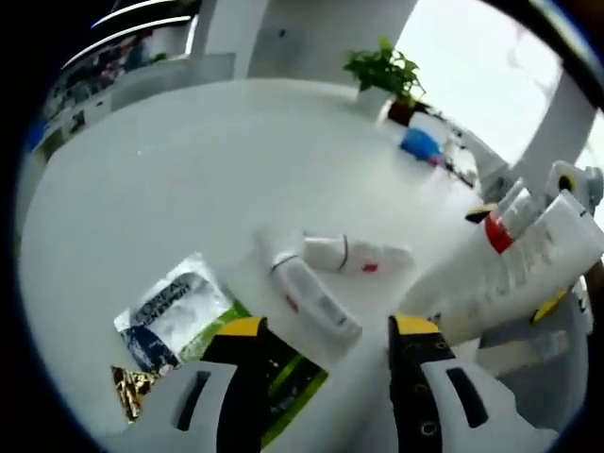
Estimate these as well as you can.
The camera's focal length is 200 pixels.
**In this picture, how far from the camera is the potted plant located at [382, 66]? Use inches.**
~23.1 in

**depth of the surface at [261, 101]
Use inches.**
~19.5 in

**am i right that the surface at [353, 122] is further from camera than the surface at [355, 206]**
yes

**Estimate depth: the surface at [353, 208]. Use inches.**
~10.6 in

